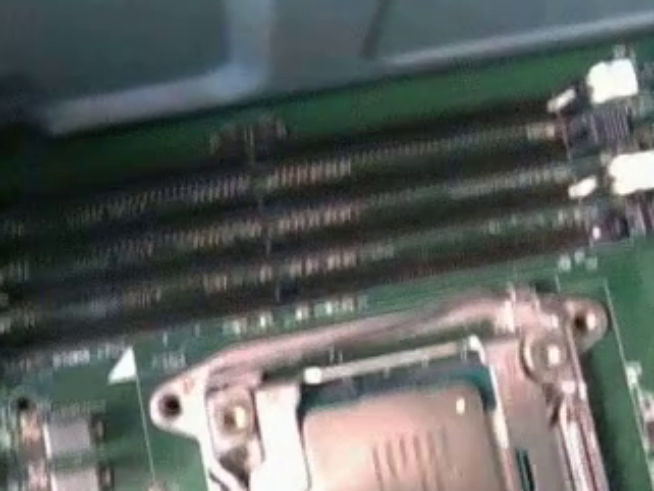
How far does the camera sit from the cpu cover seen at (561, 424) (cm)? It's about 17.5 centimetres away.
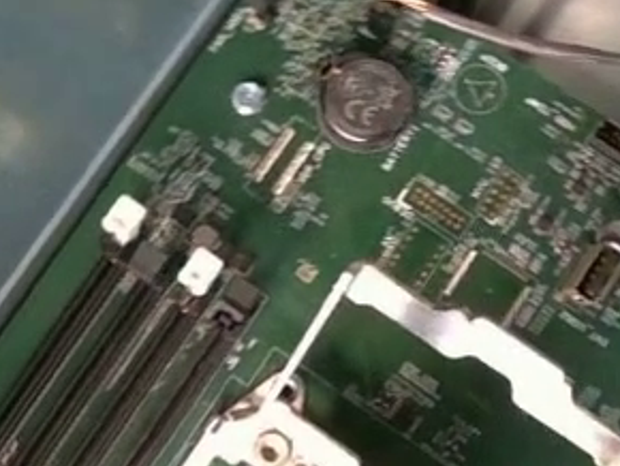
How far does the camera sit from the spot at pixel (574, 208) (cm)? It's about 19.9 centimetres away.
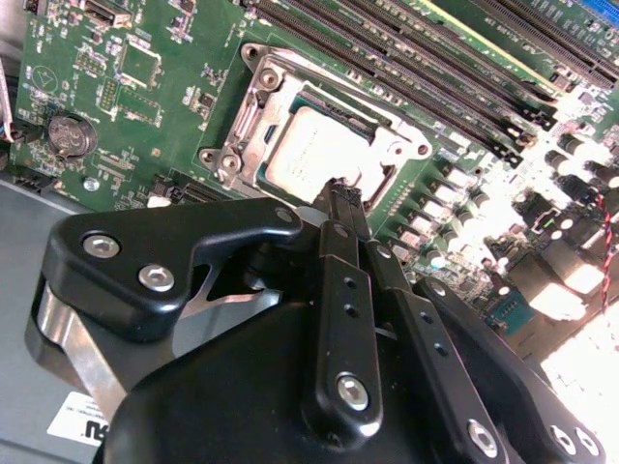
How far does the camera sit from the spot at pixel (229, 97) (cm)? It's about 18.3 centimetres away.
